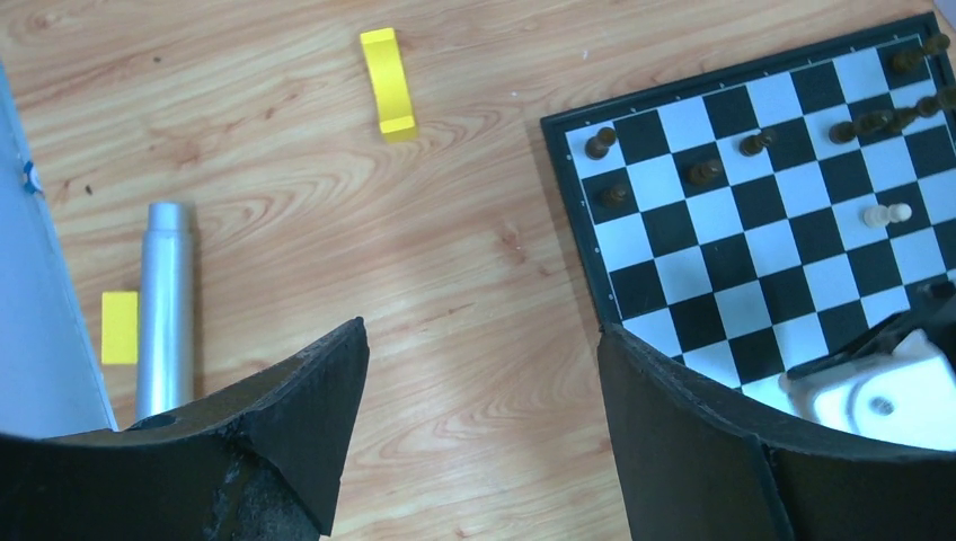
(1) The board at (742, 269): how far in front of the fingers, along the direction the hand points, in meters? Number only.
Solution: 0.148
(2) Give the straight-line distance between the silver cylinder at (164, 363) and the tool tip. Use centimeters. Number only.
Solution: 28.7
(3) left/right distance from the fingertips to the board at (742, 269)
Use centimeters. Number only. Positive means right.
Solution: 18.9
